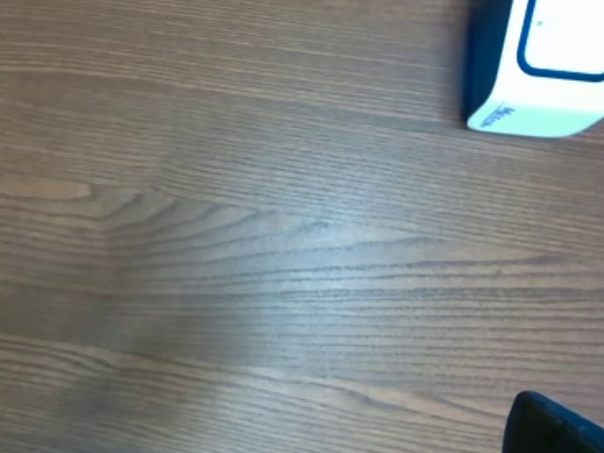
Please tell me the depth of pixel (476, 279) as seen from the camera.
1) 23.9cm 2) 44.0cm 3) 81.0cm
Answer:
2) 44.0cm
Pixel (501, 61) is how far from the camera?
1) 39.2cm 2) 25.8cm
Answer:
1) 39.2cm
quick q: pixel (64, 245) under 20cm from the cam?
1) No 2) Yes
Answer:
1) No
In the actual world, pixel (427, 87) is how far from pixel (183, 205)?
1) 10.1cm 2) 102.4cm 3) 21.8cm 4) 47.3cm
Answer:
3) 21.8cm
What is the direct line distance between pixel (251, 228) and pixel (501, 61)?
1) 30.5cm 2) 21.1cm 3) 44.2cm
Answer:
2) 21.1cm
What's the distance from my viewpoint to pixel (183, 205)?
1) 67.1cm 2) 40.8cm
Answer:
2) 40.8cm
